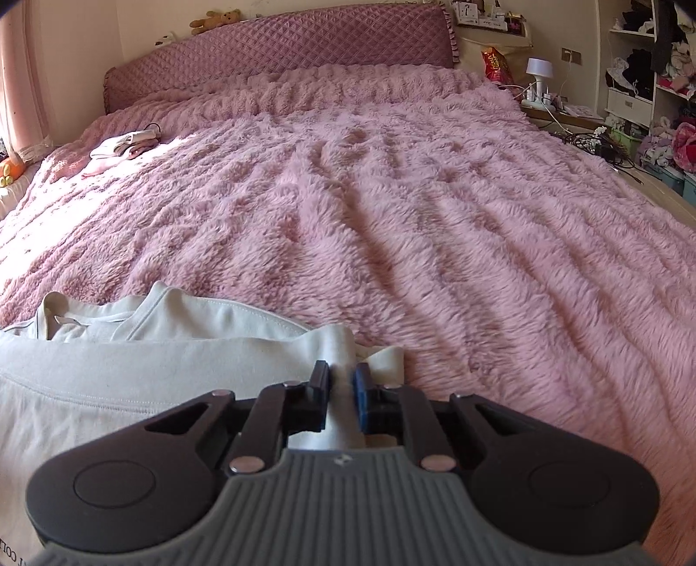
From where the picture was taken, the headboard near x=282, y=47 is about 128.5 cm away.
Measured from the camera, the point at x=279, y=141 is 70.3 cm away.
Straight-line distance, the point at x=375, y=179 to the headboard near x=282, y=47: 145.6 cm.
The segment joining the point at x=389, y=49 and the point at x=279, y=141 has a length of 106.3 cm.
The picture puts the point at x=242, y=32 at a depth of 125.6 cm.
The point at x=549, y=59 and the point at x=242, y=32 are 184.2 cm apart.
The depth gap between the point at x=225, y=213 and the farther point at x=549, y=59 is 97.7 cm.
In the depth comparison of the point at x=185, y=465 and the point at x=375, y=179, the closer one is the point at x=185, y=465.
